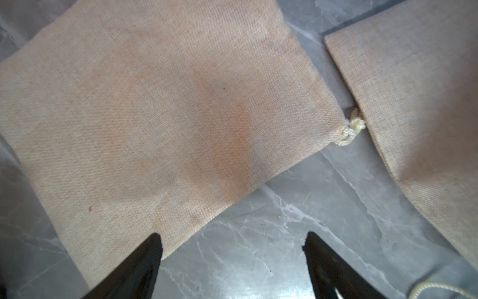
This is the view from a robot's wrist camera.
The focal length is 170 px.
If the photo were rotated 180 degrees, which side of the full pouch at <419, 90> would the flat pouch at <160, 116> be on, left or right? Right.
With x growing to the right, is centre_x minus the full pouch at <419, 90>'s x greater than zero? No.
